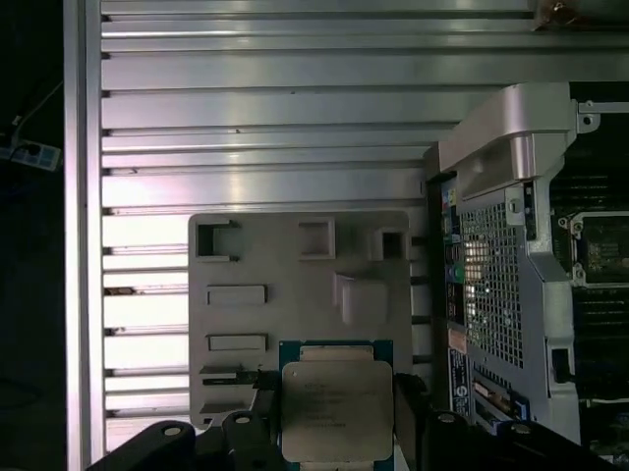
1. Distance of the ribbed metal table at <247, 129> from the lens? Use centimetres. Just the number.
39.6
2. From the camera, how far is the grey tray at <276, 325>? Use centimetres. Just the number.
37.9
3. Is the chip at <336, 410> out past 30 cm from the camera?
Nope
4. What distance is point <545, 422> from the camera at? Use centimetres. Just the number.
22.6
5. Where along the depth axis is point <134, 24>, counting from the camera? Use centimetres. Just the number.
39.5
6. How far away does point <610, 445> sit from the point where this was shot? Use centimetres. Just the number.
37.2
